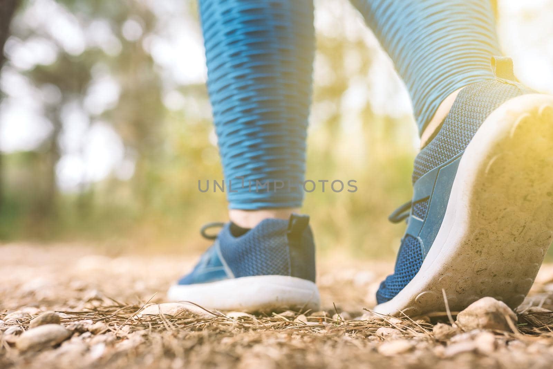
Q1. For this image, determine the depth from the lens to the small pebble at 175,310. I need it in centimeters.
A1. about 41.3cm

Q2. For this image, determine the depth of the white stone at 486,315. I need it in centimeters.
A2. about 35.0cm

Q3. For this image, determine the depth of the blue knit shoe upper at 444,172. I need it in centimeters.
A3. about 39.3cm

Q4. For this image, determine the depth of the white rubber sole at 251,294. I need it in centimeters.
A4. about 46.5cm

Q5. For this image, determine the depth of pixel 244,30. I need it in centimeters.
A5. about 47.4cm

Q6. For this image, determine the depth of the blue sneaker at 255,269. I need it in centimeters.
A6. about 48.0cm

